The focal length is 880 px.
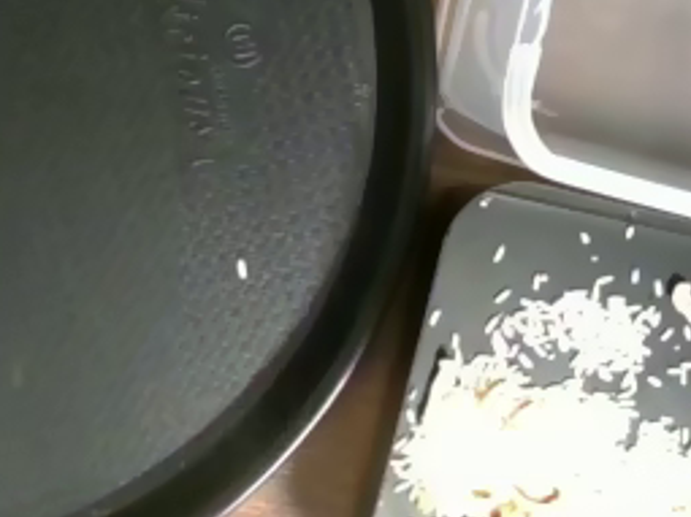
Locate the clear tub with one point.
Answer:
[627, 125]

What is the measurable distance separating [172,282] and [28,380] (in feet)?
0.193

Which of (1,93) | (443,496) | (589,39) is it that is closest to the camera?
(1,93)

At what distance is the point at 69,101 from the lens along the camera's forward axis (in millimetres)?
284

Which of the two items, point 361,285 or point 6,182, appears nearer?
point 6,182

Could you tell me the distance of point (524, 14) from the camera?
211mm

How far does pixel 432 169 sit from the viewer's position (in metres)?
0.311

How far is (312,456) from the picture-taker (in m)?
0.332

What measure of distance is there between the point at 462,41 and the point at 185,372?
0.494ft

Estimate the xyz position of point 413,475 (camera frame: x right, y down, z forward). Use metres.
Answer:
(0.025, 0.080, 0.338)

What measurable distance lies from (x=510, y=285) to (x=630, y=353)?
0.188ft

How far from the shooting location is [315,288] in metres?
0.315

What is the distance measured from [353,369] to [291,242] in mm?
54

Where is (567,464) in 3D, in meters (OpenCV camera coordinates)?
(0.086, 0.079, 0.347)

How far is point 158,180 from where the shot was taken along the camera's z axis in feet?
0.970

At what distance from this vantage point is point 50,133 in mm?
285

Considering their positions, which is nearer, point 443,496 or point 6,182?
point 6,182

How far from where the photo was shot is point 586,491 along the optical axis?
351 mm
